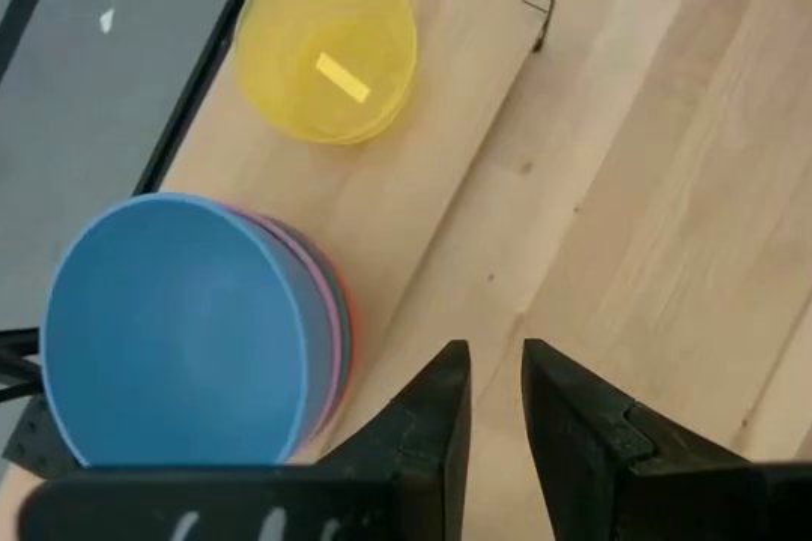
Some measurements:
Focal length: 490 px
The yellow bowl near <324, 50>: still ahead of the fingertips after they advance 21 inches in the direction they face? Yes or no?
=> no
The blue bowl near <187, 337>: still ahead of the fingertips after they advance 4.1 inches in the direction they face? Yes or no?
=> yes
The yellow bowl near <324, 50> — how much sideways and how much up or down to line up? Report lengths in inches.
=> 4.1 inches left, then 3.5 inches up
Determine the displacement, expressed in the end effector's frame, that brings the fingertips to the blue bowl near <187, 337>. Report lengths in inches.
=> 6.7 inches left, then 3.0 inches down, then 6.2 inches forward
